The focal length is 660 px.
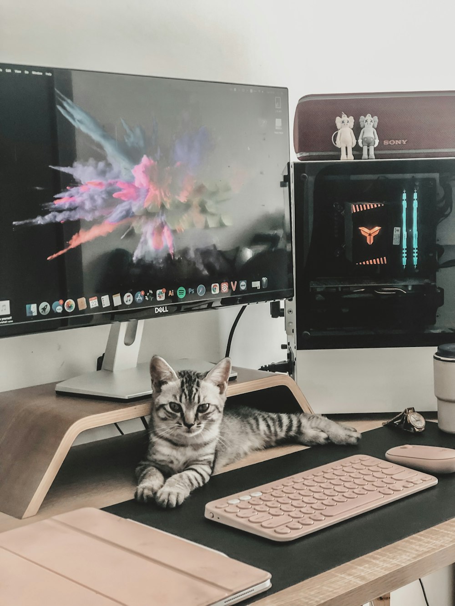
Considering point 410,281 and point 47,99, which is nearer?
point 47,99

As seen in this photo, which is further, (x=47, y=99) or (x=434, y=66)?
(x=434, y=66)

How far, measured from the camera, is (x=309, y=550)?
0.69m

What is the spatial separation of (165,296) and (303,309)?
287mm

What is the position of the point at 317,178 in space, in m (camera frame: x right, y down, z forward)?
(0.16, -0.23, 1.21)

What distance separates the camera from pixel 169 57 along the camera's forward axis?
4.33 feet

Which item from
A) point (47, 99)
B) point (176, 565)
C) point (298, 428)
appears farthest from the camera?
point (298, 428)

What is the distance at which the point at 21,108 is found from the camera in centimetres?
90

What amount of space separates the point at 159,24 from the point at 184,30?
61 millimetres

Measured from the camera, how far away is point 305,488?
836mm

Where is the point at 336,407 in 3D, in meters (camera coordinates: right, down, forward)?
(0.20, 0.19, 1.21)

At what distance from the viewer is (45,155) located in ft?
3.01

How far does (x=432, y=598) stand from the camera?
1.78 m

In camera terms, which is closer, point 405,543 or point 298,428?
point 405,543

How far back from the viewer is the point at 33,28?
3.64ft

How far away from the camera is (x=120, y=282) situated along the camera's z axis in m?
1.00

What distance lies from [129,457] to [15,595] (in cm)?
48

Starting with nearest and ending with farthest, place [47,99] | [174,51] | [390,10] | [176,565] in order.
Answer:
[176,565]
[47,99]
[174,51]
[390,10]

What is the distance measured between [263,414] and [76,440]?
13.4 inches

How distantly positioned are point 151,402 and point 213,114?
0.49 m

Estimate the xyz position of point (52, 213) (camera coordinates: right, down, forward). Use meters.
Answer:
(-0.24, -0.12, 0.92)

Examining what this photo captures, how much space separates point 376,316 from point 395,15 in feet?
2.94

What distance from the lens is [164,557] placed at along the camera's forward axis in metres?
0.65
